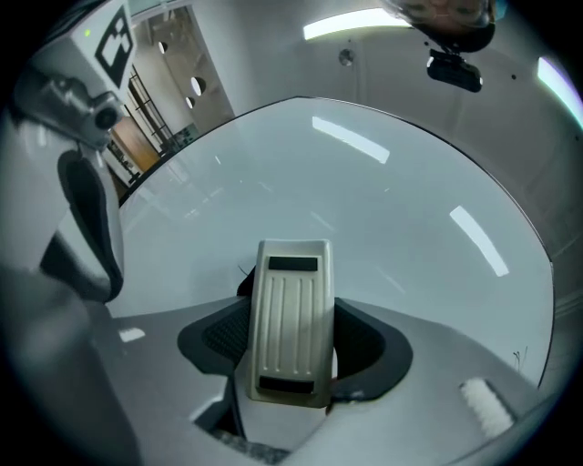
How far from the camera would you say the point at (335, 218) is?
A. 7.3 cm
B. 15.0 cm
B. 15.0 cm

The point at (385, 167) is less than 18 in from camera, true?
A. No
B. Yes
B. Yes

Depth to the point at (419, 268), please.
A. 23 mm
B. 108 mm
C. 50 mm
B. 108 mm

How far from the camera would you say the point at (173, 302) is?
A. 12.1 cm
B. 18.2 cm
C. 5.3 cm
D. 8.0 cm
A. 12.1 cm

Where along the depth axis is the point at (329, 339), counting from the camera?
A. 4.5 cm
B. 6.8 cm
B. 6.8 cm

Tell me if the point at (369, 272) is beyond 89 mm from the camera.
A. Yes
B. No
A. Yes

